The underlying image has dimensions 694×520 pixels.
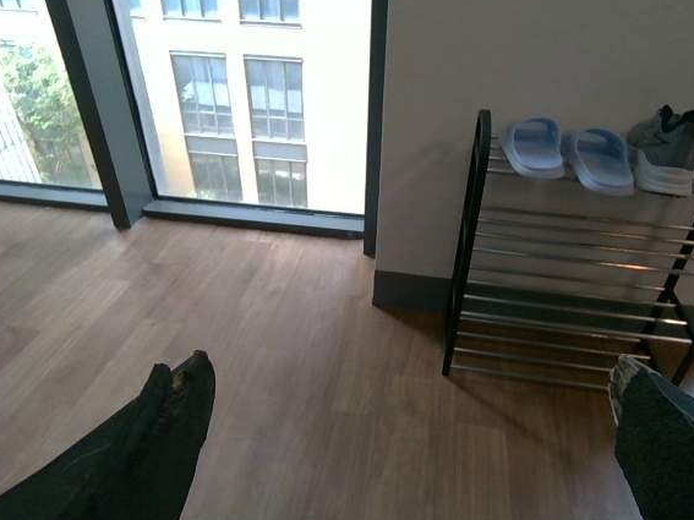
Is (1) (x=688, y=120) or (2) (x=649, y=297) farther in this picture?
(2) (x=649, y=297)

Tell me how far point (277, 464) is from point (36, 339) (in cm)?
66.0

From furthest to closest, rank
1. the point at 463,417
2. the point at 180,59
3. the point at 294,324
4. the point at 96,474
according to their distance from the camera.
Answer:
the point at 180,59, the point at 294,324, the point at 463,417, the point at 96,474

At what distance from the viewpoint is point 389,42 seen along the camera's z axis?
2.905ft

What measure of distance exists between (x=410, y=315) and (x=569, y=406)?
1.332ft

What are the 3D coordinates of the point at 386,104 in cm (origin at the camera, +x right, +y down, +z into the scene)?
(7.7, -30.2, 94.9)

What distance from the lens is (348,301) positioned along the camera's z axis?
4.042 ft

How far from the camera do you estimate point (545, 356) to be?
106.5cm

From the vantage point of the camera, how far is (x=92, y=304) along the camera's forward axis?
1.220m

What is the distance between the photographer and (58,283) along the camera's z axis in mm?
1293

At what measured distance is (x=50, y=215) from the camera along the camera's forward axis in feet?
5.223

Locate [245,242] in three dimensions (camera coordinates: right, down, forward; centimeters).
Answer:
(-29.9, -5.0, 145.6)

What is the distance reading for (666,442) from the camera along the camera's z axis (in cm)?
7.9

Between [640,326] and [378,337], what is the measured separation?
0.591m

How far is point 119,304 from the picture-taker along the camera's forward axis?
1.224m

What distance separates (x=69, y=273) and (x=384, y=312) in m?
0.855

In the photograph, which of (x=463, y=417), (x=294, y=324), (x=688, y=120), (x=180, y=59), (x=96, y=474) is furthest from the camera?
(x=180, y=59)

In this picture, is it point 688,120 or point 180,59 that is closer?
point 688,120

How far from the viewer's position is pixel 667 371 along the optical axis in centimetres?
98.7

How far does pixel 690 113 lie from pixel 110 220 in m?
1.544

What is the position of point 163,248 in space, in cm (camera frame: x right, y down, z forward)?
(-53.1, -3.2, 143.2)

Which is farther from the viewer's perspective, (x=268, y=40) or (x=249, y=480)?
(x=268, y=40)

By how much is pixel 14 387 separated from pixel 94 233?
1.987 feet
